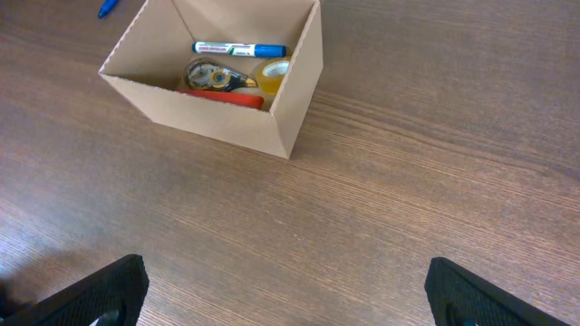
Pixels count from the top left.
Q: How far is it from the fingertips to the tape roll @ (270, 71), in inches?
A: 12.0
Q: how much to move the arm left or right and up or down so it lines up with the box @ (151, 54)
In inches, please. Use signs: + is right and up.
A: (-6.4, +1.7)
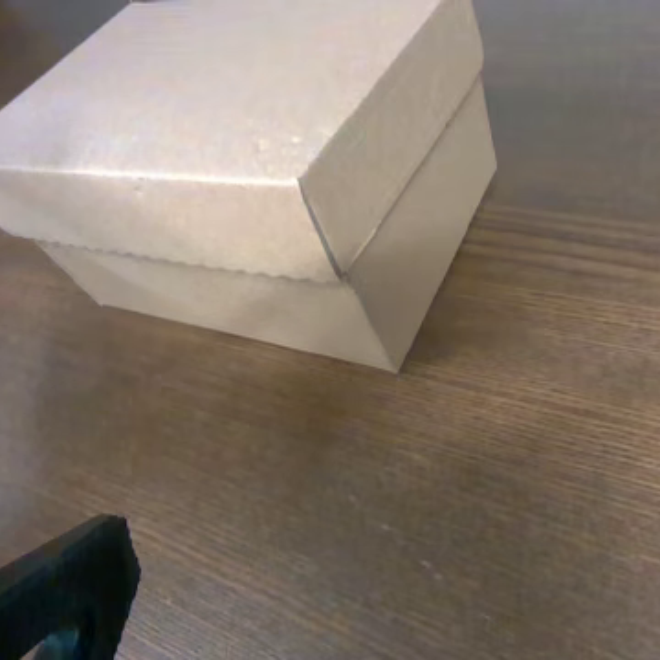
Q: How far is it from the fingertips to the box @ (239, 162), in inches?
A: 5.6
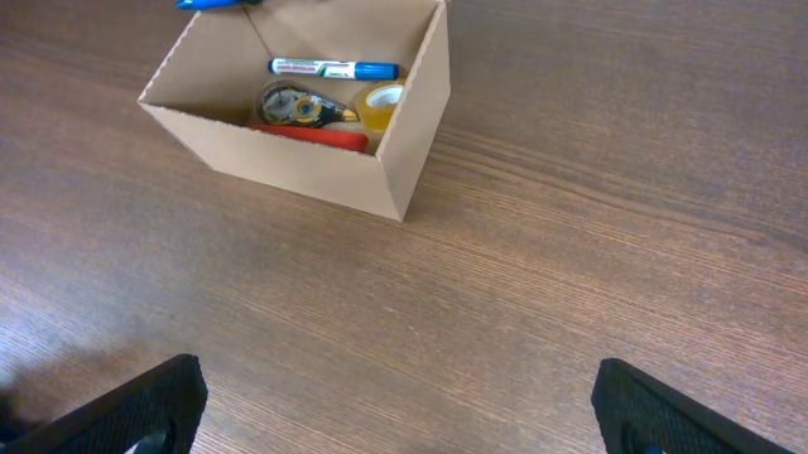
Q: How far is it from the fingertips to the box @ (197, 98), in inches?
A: 12.8
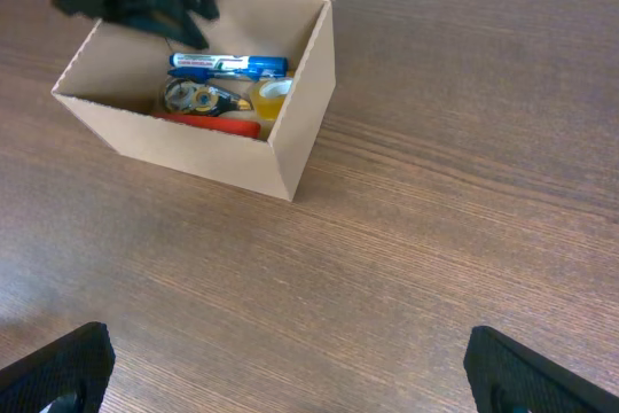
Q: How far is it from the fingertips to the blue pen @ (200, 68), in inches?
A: 13.9
